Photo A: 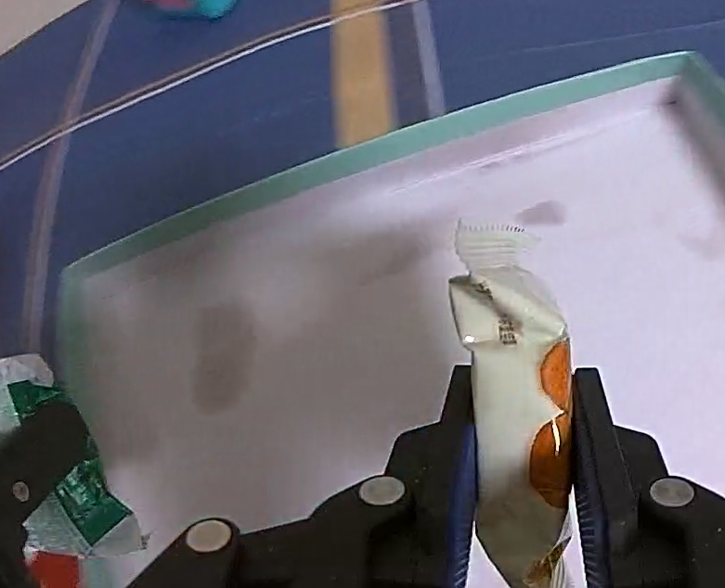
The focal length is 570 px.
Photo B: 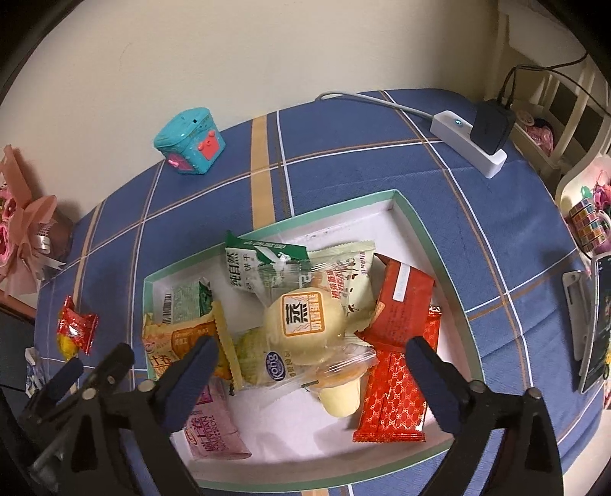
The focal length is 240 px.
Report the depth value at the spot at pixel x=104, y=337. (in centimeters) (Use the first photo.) 25.3
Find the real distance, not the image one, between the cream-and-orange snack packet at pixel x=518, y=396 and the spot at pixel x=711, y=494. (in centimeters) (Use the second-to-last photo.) 3.7
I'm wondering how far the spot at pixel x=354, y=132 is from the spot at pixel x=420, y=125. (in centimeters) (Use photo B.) 10.7
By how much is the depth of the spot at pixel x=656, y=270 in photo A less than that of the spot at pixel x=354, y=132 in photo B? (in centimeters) 9.9
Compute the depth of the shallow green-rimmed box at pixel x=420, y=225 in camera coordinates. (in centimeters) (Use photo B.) 19.1
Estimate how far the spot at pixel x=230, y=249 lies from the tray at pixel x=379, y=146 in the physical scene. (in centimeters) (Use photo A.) 8.0
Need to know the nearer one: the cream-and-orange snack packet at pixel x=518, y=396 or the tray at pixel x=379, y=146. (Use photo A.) cream-and-orange snack packet
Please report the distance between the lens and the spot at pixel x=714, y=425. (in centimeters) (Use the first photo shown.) 16.3
